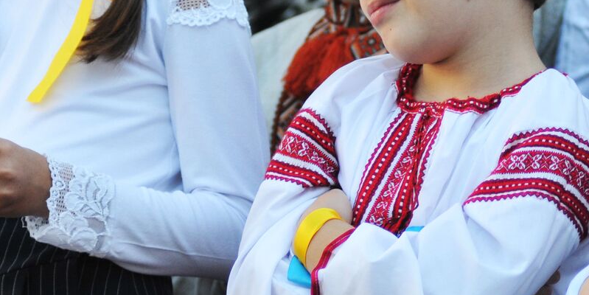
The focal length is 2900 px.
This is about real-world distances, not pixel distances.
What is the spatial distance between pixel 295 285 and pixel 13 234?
946mm

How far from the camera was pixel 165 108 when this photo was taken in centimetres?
564

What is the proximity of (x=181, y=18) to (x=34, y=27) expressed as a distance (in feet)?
1.04

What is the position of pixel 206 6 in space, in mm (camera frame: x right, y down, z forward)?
(-169, -272, 5596)

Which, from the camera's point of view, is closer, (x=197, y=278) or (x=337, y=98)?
(x=337, y=98)

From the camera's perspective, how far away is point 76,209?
519 cm

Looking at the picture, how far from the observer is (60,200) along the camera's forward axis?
5.17 metres

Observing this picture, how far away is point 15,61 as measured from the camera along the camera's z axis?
5660mm

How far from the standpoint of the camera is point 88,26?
552cm

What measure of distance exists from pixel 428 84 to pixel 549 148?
0.52m

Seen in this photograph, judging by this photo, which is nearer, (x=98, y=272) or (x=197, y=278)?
(x=98, y=272)

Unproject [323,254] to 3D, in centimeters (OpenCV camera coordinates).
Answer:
(5, 17, 455)

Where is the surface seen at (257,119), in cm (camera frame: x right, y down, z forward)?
(-7, -5, 575)

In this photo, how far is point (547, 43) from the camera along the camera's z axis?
23.9 ft

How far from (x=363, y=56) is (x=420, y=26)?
6.84 feet

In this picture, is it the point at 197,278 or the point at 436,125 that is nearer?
the point at 436,125

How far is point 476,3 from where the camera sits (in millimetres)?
4778

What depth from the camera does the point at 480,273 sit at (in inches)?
170

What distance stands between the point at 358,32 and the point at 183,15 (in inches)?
56.5

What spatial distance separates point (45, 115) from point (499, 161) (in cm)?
125

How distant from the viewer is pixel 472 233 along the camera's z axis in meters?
4.38
